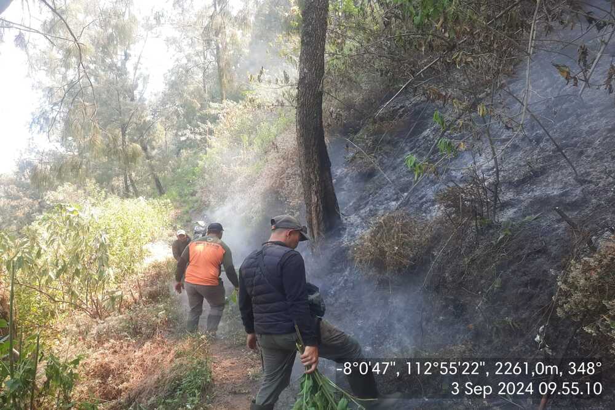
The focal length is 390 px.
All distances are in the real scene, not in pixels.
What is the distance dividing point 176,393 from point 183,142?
24.6m

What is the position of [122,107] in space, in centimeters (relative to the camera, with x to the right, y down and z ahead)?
(-1005, -528, 2144)

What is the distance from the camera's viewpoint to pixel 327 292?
5.91m

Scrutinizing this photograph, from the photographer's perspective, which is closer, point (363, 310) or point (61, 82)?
point (363, 310)

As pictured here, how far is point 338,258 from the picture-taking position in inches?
244

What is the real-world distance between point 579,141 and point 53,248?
7641mm

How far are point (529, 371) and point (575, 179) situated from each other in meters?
2.28

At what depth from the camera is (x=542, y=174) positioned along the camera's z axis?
477 cm

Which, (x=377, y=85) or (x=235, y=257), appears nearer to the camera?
(x=377, y=85)

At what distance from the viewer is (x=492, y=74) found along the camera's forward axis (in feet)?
14.2

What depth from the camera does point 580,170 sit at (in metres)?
4.38

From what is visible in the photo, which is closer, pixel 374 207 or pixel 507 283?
pixel 507 283

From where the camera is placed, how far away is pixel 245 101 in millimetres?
11641

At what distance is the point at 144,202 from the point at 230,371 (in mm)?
11113

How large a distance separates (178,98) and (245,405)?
25.0 metres

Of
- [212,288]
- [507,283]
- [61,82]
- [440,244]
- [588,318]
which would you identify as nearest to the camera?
[588,318]

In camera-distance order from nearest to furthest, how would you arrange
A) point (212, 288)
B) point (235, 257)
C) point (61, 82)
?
point (212, 288), point (235, 257), point (61, 82)

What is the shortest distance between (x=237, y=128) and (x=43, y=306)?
365 inches

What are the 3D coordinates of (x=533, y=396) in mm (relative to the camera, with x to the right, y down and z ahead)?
(1762, 1496, 3074)

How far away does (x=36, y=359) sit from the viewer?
2736 millimetres

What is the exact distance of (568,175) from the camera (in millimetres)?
4477

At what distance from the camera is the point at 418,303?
4.51 metres

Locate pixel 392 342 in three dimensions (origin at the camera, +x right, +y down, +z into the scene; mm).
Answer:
(943, 1530, 4398)
